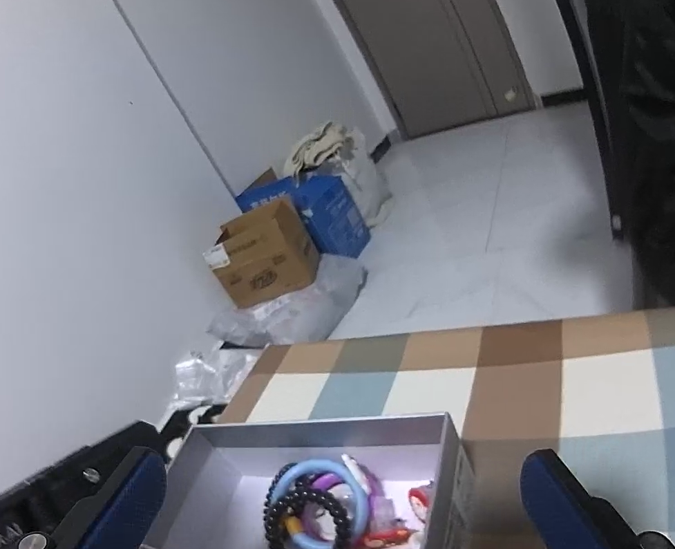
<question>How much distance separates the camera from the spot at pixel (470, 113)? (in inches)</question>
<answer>89.3 in</answer>
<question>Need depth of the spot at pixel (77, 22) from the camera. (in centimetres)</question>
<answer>93.5 cm</answer>
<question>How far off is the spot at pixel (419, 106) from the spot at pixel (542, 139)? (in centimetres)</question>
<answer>87.7 cm</answer>
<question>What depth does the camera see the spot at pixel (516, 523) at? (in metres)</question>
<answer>0.177 m</answer>
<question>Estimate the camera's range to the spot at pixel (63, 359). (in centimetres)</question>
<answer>86.2 cm</answer>
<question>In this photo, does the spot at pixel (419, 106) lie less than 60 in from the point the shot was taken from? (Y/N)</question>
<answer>N</answer>
